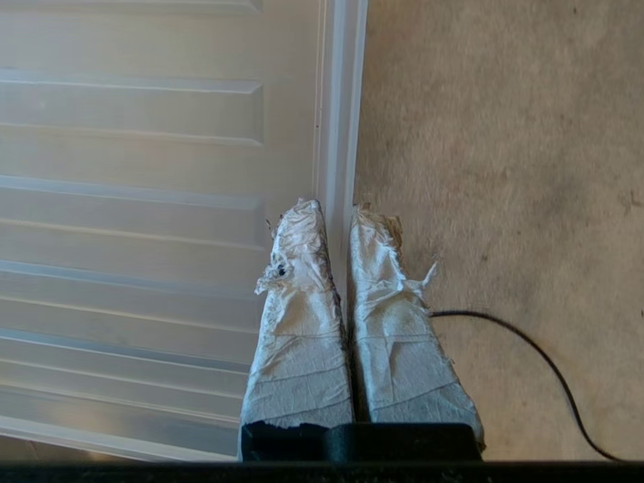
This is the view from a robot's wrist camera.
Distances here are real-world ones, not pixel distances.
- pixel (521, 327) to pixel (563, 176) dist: 20.7 cm
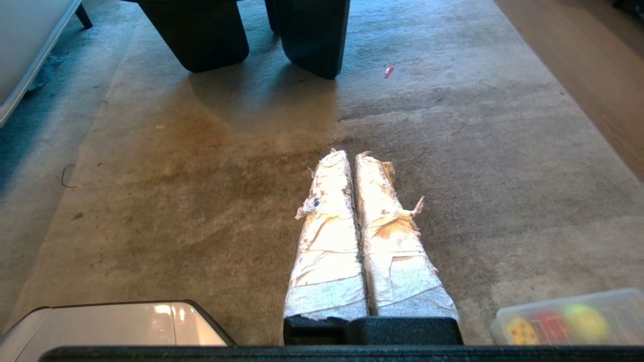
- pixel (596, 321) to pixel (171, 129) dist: 115.1 cm
